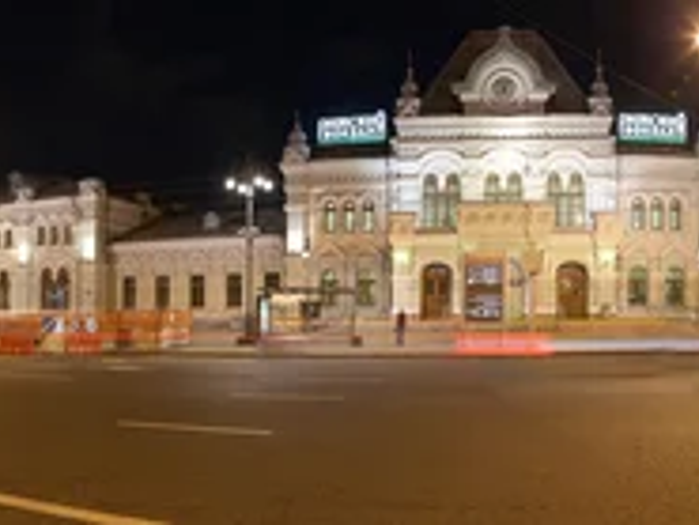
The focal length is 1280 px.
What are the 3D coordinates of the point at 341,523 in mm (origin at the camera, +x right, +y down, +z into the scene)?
(-34, 1524, 7555)

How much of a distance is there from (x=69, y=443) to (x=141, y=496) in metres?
3.51

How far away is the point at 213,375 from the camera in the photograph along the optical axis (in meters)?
24.1

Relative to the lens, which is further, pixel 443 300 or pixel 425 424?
pixel 443 300

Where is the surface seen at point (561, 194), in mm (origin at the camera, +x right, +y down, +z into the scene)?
(9800, -3147, 58649)

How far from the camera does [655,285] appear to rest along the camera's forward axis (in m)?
58.9

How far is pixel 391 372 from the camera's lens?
85.7 feet

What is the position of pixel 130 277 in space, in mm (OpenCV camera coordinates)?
(-12051, 835, 73178)

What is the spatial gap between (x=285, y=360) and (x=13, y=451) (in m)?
20.8

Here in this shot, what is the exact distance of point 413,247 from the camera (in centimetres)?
5994

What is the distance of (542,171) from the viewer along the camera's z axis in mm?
58274

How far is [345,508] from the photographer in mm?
8091

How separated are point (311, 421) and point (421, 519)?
655 cm

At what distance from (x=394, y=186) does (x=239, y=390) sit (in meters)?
41.5

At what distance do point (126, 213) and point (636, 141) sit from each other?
3151 cm

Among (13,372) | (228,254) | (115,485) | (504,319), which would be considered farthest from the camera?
(228,254)

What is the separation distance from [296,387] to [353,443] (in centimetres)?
877

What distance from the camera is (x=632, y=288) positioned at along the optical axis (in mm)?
59170

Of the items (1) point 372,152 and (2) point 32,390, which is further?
(1) point 372,152

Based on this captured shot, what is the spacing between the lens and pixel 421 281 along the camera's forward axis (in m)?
60.3

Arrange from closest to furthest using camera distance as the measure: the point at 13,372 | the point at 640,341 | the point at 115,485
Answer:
the point at 115,485, the point at 13,372, the point at 640,341

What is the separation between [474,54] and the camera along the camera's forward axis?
61.5 m

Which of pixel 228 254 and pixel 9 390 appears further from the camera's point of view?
pixel 228 254
